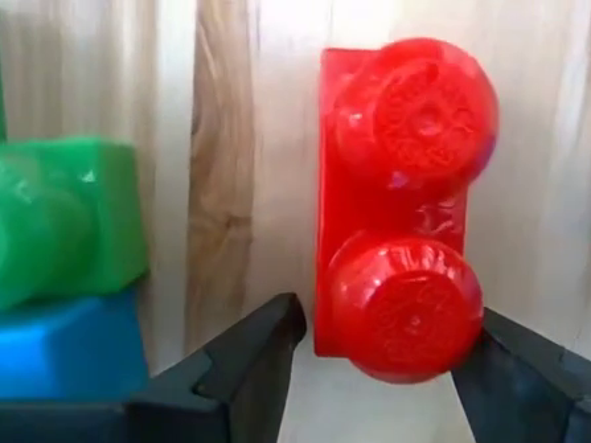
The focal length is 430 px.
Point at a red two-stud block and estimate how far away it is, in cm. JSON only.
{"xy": [403, 218], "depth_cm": 8.1}
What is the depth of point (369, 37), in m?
0.10
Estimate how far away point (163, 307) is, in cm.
10.2
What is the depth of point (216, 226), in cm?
10.0
